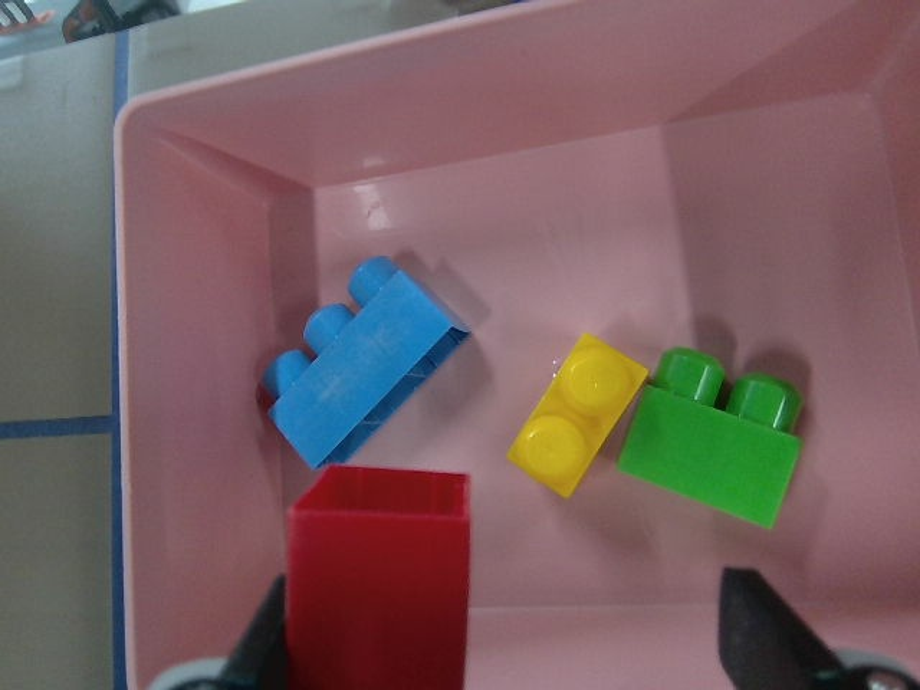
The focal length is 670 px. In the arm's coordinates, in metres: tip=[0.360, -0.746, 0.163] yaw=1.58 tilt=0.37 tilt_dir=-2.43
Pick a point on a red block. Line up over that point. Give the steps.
Red block: at (375, 575)
Going straight down, the gripper lands at: (512, 587)
Error right in the picture ≈ -0.015 m
Error up in the picture ≈ 0.010 m
Picture right, in the arm's axes = (cos(yaw), sin(yaw)) = (cos(1.58), sin(1.58)) = (-0.009, 1.000)
Picture up, in the arm's axes = (-sin(yaw), cos(yaw)) = (-1.000, -0.009)
Move = error right × picture right + error up × picture up = -0.015 × (-0.009, 1.000) + 0.010 × (-1.000, -0.009) = (-0.010, -0.015) m
Target = tip + move = (0.360, -0.746) + (-0.010, -0.015) = (0.350, -0.761) m
Distance to move = √((-0.010)² + (-0.015)²) = 0.018 m
Lined up before moving (within 0.02 m)? 0.018 < 0.02, so yes
